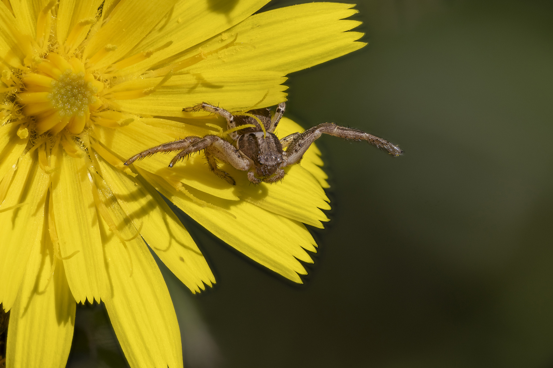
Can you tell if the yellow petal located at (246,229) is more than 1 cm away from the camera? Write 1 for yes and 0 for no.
1
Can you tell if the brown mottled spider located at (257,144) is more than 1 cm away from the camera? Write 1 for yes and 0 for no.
1
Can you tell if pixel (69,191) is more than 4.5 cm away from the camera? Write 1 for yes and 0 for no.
0
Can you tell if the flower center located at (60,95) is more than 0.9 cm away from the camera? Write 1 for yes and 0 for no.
1
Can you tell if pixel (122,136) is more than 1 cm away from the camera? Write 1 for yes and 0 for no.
1
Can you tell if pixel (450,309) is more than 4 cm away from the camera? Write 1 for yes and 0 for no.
0
